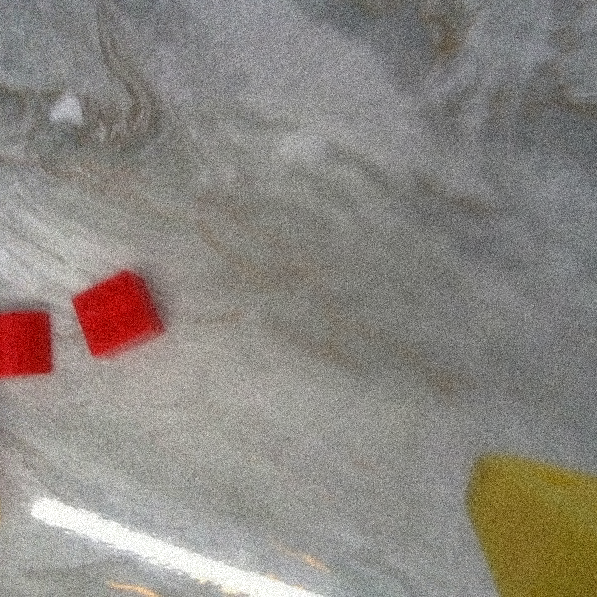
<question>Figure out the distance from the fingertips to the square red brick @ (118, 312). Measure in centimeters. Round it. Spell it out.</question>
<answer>fourteen centimetres</answer>
